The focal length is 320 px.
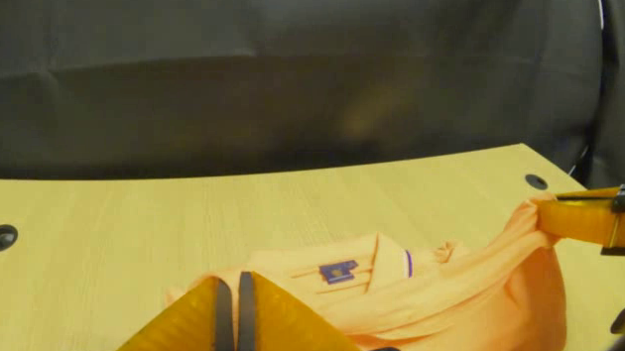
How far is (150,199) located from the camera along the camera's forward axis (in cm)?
38.1

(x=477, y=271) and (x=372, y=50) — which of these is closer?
(x=477, y=271)

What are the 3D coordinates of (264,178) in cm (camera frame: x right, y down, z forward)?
(-6.9, 0.6, 45.3)

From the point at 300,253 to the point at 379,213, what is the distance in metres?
0.134

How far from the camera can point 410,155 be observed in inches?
22.54

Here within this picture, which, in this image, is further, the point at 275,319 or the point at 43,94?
the point at 43,94

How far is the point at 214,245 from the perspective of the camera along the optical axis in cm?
33.4

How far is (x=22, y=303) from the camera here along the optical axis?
0.189m

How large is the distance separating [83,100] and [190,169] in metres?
0.203

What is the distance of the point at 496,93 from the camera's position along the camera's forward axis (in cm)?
55.7

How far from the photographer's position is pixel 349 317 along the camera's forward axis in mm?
248

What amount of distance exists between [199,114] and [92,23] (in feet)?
0.707

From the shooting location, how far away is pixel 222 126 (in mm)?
436

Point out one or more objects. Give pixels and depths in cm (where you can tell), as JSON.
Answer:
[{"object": "orange polo shirt", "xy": [470, 337]}, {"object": "wooden table", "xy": [74, 276], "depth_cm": 24.2}]

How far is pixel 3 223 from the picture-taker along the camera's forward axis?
0.267m

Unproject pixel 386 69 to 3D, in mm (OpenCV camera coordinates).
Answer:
(121, -177, 457)

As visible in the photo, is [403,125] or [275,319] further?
[403,125]

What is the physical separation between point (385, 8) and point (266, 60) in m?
0.202
